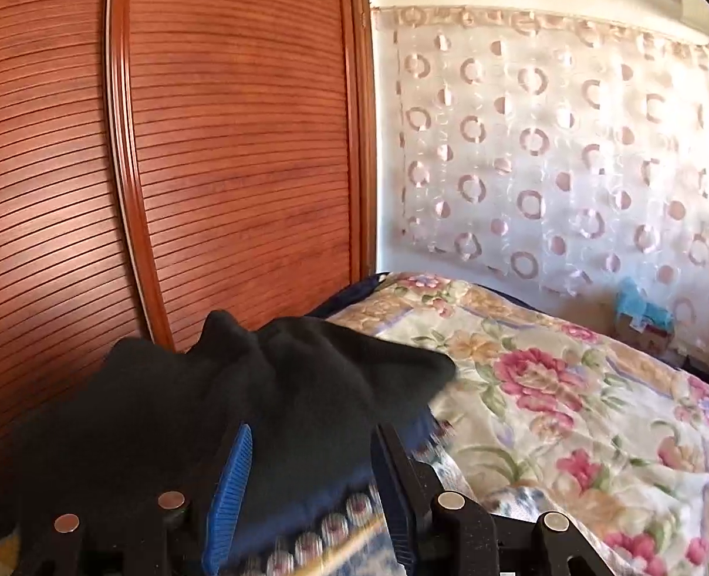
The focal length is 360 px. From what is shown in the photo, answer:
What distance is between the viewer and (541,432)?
0.640 metres

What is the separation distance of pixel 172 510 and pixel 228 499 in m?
0.015

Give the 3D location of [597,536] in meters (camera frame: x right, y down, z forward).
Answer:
(0.406, 0.362, 0.387)

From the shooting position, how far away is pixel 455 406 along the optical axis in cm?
70.9

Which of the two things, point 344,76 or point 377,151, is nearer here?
point 344,76

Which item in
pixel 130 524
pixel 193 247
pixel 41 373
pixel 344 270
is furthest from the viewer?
pixel 344 270

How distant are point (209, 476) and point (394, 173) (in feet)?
7.245

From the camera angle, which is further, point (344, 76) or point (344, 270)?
point (344, 270)

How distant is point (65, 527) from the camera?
4.8cm

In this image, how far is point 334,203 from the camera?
1119mm

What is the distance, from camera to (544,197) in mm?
1630

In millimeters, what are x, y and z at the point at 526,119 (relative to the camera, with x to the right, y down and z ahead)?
(867, -861, 1562)

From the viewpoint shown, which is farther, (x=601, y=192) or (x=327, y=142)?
(x=601, y=192)

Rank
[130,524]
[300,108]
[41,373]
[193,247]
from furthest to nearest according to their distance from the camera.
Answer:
[300,108], [193,247], [41,373], [130,524]

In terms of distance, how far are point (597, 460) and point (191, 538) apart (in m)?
0.767

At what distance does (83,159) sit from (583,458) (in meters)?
1.125

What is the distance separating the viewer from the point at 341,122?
3.469 ft

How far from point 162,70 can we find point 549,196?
168.6 cm

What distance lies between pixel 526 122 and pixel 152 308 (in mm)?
1787

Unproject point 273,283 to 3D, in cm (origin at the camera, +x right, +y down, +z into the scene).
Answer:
(-21.8, -1.5, 99.0)

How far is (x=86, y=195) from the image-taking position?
1.848ft

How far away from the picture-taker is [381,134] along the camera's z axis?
2096 mm

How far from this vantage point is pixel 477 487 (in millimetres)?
512
